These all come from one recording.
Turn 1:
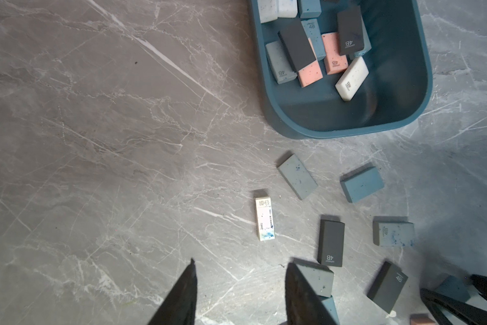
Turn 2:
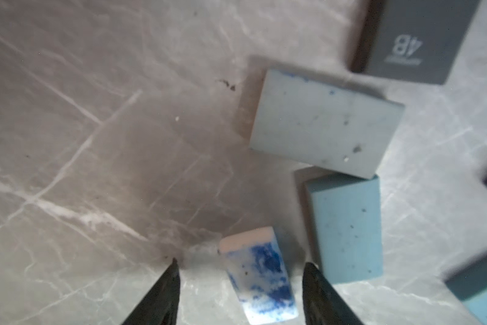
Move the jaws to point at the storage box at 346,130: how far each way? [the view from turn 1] Right 0.091 m, up 0.027 m
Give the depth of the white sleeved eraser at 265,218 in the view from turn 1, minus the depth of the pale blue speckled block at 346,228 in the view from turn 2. 0.140 m
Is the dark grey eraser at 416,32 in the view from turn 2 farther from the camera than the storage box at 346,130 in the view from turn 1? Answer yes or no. No
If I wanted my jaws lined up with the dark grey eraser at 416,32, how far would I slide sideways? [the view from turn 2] Right 0.047 m
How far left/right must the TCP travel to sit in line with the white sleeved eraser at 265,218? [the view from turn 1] Right 0.024 m
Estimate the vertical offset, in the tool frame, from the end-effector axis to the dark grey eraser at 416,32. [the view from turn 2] Up 0.091 m
